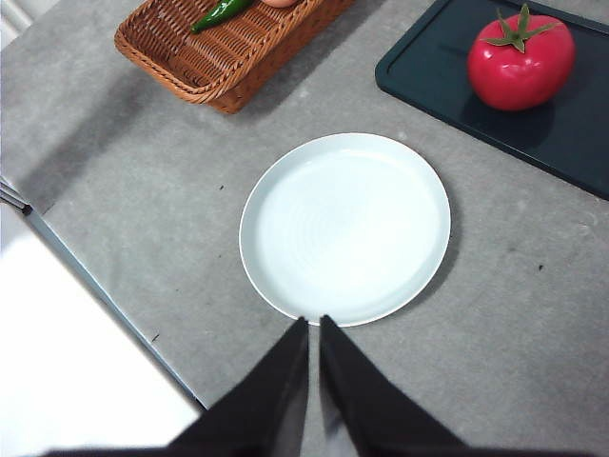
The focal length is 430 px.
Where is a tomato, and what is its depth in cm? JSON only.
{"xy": [520, 59], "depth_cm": 34.4}
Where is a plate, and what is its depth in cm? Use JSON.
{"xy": [345, 228], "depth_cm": 38.7}
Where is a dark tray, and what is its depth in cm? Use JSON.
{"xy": [561, 135], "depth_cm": 37.3}
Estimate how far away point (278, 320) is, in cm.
37.0
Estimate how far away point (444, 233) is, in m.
0.349
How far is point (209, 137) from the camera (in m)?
0.480
